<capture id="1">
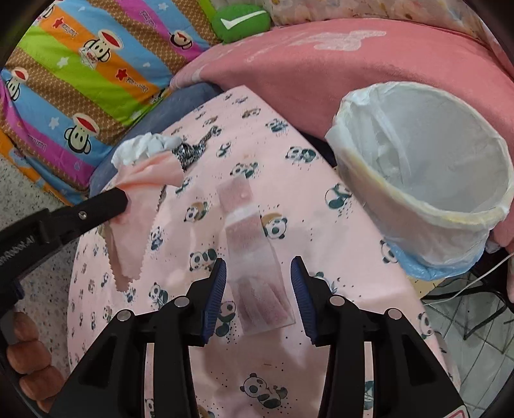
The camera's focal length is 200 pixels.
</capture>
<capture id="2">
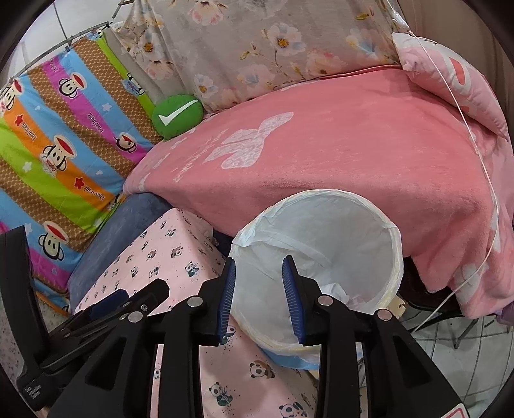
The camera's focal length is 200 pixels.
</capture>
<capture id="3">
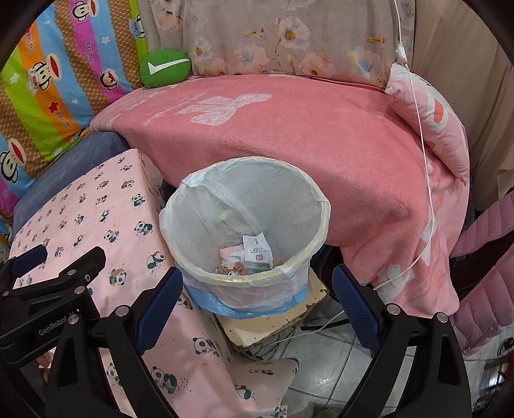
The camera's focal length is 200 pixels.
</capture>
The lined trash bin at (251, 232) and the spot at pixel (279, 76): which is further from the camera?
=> the spot at pixel (279, 76)
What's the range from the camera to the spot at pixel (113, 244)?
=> roughly 26.7 cm
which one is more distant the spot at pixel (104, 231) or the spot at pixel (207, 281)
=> the spot at pixel (104, 231)
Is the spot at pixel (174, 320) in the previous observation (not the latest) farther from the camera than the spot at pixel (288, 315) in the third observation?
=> no
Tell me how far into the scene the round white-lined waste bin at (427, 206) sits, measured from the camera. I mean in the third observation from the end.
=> roughly 10.9 cm
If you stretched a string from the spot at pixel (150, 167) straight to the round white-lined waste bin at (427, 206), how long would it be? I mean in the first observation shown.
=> roughly 21.7 cm
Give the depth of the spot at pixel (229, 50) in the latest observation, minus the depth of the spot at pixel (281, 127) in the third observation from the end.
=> 54.7 cm
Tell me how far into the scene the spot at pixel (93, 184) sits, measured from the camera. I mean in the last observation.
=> roughly 39.1 cm
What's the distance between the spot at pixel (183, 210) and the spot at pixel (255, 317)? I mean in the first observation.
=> roughly 16.5 cm
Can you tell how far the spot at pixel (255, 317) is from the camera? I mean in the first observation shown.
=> roughly 14.5 cm
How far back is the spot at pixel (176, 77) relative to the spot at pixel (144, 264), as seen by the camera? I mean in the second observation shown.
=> roughly 54.3 cm
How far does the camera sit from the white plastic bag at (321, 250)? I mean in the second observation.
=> roughly 41.3 cm
